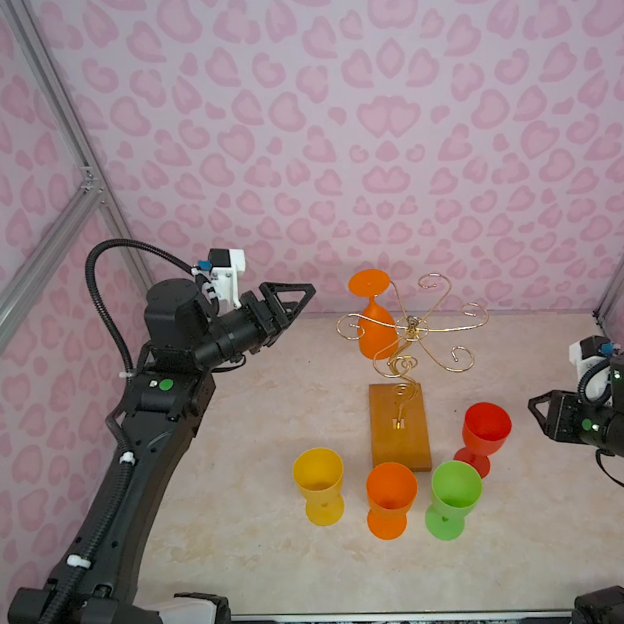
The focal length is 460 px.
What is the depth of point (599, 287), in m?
1.205
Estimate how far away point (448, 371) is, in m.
0.695
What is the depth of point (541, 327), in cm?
120.4
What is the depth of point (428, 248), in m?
1.109
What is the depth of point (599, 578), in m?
0.818
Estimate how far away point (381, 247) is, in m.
1.106
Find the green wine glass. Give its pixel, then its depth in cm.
(457, 489), 81.8 cm
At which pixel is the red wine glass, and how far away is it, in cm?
(486, 425), 85.7 cm
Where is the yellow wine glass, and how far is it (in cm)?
(319, 473), 83.6 cm
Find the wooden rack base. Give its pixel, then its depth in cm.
(399, 436), 99.0 cm
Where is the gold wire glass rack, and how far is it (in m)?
(397, 364), 0.842 m
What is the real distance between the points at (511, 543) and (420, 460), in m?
0.228
